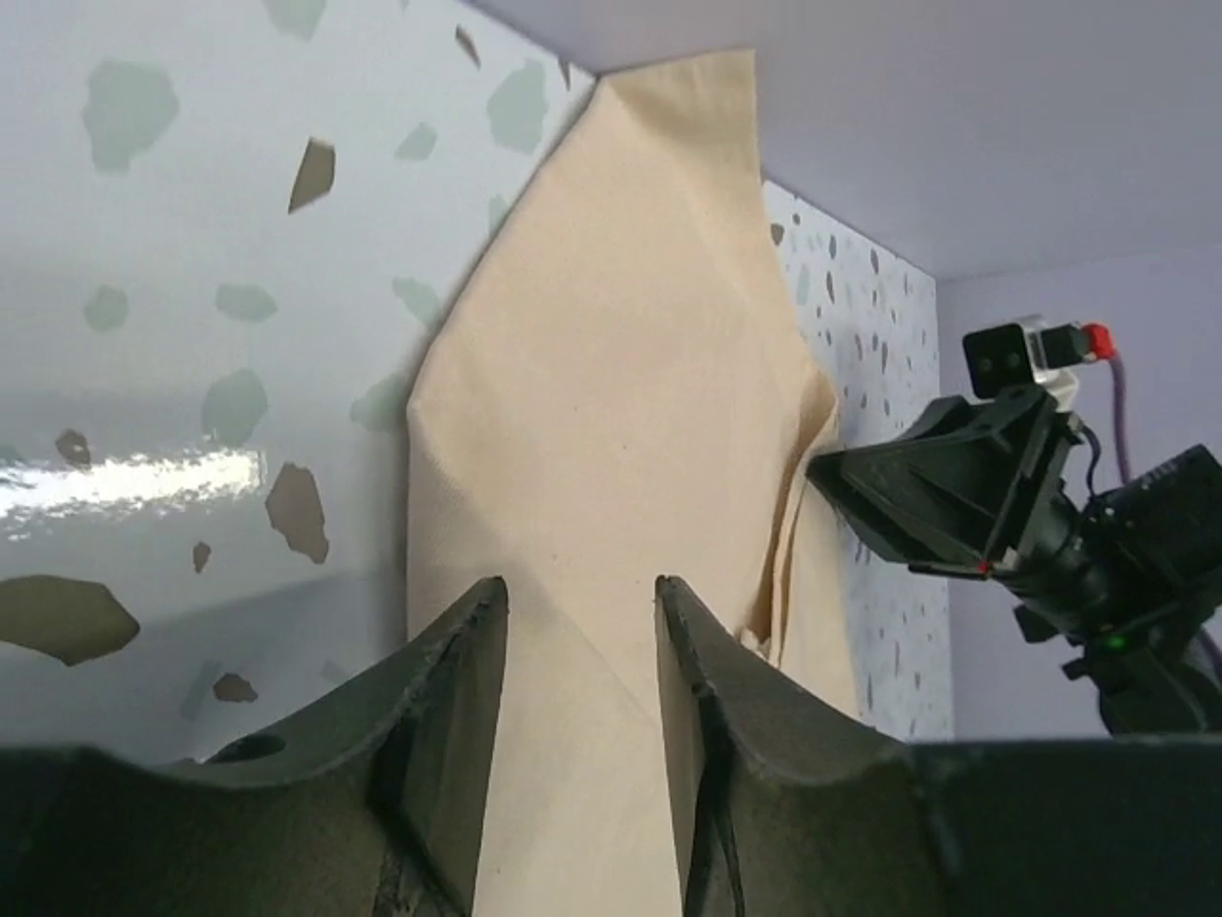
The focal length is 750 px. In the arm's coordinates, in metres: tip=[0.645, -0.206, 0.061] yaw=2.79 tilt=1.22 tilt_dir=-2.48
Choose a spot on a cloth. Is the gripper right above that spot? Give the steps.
Cloth: pixel (621, 402)
Spot straight below the gripper: (429, 578)
Error right in the picture ≈ 0.076 m
Error up in the picture ≈ 0.052 m
Picture right, in the arm's axes = (cos(yaw), sin(yaw)) = (cos(2.79), sin(2.79)) = (-0.939, 0.344)
Picture up, in the arm's axes = (-sin(yaw), cos(yaw)) = (-0.344, -0.939)
Move = error right × picture right + error up × picture up = 0.076 × (-0.939, 0.344) + 0.052 × (-0.344, -0.939) = (-0.089, -0.023) m
Target = tip + move = (0.645, -0.206) + (-0.089, -0.023) = (0.556, -0.229) m
Distance to move = √((-0.089)² + (-0.023)²) = 0.092 m
Lined up (within 0.02 m)? 0.092 ≥ 0.02, so no
